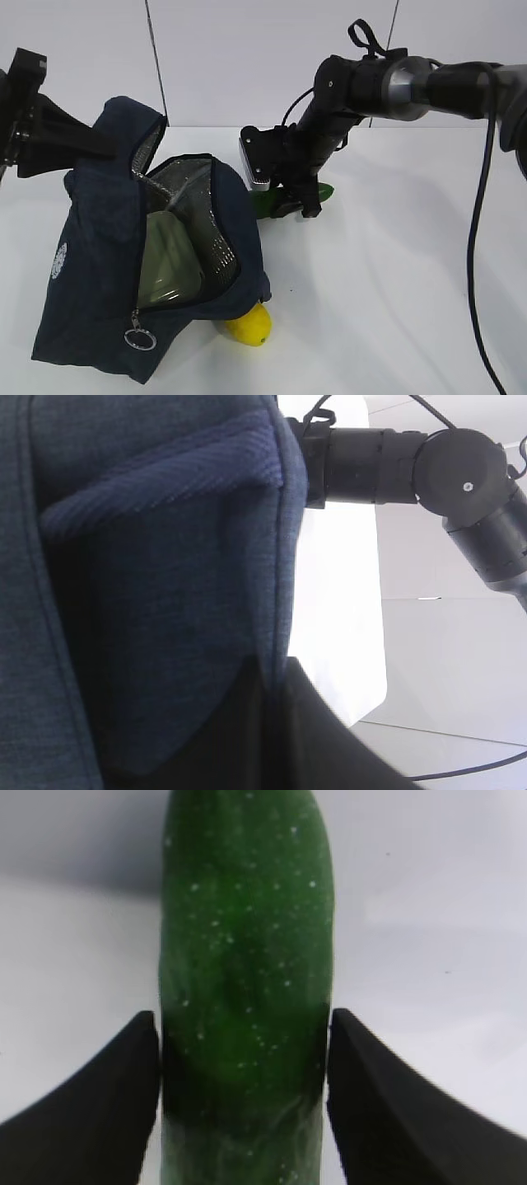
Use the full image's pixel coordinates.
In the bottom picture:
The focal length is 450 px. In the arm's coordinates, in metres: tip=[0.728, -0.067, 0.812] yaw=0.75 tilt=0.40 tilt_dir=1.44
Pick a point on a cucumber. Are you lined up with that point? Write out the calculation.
Cucumber: at (244, 944)
Going straight down, the gripper lands at: (242, 1041)
Offset right in the image ~ -0.007 m
Offset up in the image ~ 0.029 m
Image right, in the arm's axes = (cos(yaw), sin(yaw)) = (cos(0.75), sin(0.75)) = (0.732, 0.682)
Image up, in the arm's axes = (-sin(yaw), cos(yaw)) = (-0.682, 0.732)
Move = offset right * image right + offset up * image up = -0.007 * (0.732, 0.682) + 0.029 * (-0.682, 0.732) = (-0.025, 0.016) m
Target = tip + move = (0.728, -0.067) + (-0.025, 0.016) = (0.703, -0.051) m
Distance to move = sqrt((-0.025)**2 + 0.016**2) = 0.030 m
Lined up (within 0.02 m)? 0.030 >= 0.02, so no
